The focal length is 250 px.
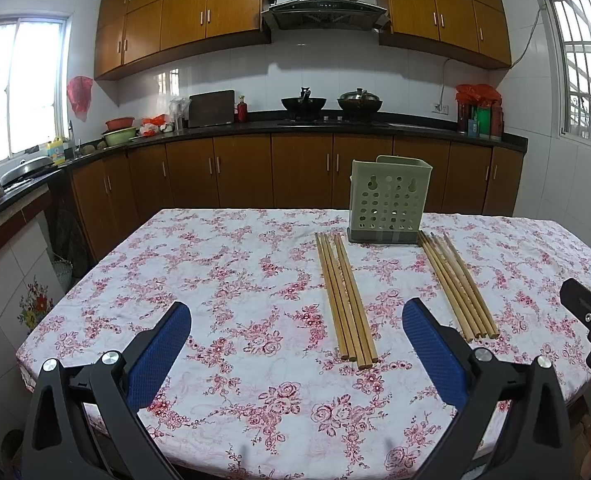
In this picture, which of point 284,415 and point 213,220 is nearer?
point 284,415

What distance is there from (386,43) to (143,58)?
6.509 feet

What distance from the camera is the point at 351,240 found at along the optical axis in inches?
17.37

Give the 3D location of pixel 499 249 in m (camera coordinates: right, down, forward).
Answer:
(0.419, 0.024, 0.400)

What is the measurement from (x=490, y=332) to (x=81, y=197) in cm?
187.5

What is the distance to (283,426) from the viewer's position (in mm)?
168

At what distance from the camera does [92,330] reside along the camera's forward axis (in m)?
0.23

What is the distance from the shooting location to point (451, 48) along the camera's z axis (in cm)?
124.7

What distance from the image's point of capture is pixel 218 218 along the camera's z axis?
0.54 meters

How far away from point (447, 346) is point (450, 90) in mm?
2425

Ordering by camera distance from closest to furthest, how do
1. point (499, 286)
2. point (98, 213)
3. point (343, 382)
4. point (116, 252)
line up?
point (343, 382), point (499, 286), point (116, 252), point (98, 213)

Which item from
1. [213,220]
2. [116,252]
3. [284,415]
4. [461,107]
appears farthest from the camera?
[461,107]

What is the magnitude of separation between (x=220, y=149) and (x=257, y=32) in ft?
3.00

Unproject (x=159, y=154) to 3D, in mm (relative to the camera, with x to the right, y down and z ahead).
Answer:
(-970, -597, 1550)

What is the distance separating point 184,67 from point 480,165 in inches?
100.59

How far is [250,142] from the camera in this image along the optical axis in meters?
1.49

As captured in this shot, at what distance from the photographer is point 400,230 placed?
0.42 meters

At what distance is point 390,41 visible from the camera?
56.16 inches

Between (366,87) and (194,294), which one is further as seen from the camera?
(366,87)

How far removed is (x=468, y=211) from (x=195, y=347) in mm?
1952

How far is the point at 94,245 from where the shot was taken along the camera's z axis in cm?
132.0

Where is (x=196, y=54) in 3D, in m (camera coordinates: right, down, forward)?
(-0.860, -1.591, 1.644)

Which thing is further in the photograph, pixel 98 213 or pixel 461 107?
pixel 461 107
